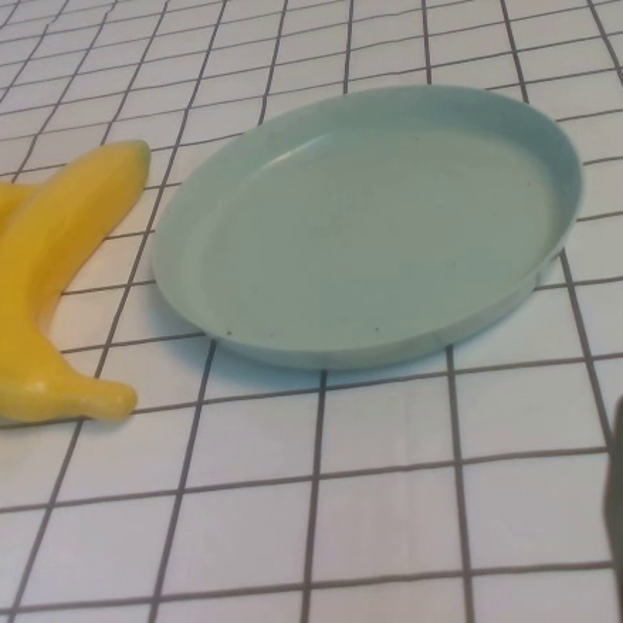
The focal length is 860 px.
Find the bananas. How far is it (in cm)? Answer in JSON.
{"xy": [20, 284], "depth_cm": 37.6}
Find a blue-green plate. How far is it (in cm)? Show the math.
Position in the image: (368, 226)
Endpoints: (158, 282), (582, 176)
Apparent size = sqrt((582 - 158)**2 + (282 - 176)**2) = 437 px
Real size ~ 19.4 cm
Depth = focal length * real size / apparent size = 860 * 19.4 / 437 = 38.2 cm
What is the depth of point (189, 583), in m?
0.285
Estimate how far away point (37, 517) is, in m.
0.321
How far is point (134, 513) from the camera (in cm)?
31.3
